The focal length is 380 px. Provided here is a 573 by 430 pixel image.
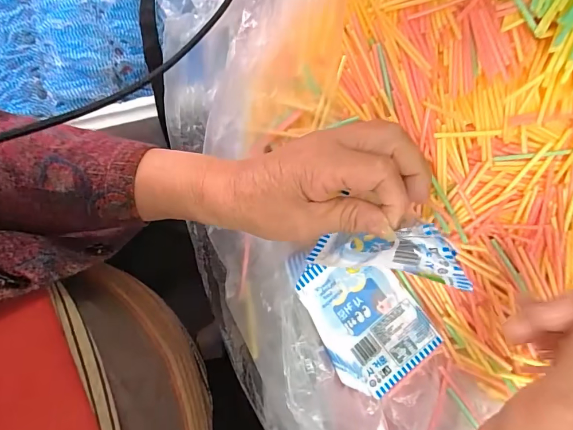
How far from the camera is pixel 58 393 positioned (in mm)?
207

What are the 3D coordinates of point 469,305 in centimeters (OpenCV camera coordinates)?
(14.8, 7.4, 31.0)

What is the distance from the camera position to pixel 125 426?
252mm

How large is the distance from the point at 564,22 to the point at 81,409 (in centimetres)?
38.9

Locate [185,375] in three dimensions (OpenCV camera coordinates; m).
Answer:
(-0.087, 0.139, 0.332)

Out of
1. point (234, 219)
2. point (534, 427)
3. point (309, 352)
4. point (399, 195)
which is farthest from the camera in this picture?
point (309, 352)

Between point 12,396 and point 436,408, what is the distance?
27.4cm

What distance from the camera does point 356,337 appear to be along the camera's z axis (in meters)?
0.287

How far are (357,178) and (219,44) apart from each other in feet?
0.675

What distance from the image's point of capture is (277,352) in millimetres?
268

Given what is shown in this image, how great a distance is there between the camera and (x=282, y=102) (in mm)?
310

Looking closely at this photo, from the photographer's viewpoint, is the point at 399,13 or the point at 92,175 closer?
the point at 92,175

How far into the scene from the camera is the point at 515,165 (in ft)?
1.028

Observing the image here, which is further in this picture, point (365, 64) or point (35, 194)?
point (365, 64)

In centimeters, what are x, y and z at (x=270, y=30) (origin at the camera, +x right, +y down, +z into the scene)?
(-1.1, -12.6, 26.1)

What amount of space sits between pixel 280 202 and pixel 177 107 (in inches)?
6.06

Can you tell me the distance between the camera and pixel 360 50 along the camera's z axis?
1.038 feet

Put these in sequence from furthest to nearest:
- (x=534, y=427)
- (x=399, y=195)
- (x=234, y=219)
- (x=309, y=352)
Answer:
(x=309, y=352) > (x=234, y=219) > (x=399, y=195) > (x=534, y=427)

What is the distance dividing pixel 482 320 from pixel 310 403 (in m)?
0.151

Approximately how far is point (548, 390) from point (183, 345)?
0.288 m

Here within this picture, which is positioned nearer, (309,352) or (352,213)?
(352,213)

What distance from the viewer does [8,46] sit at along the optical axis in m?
0.491

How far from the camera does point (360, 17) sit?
316 millimetres
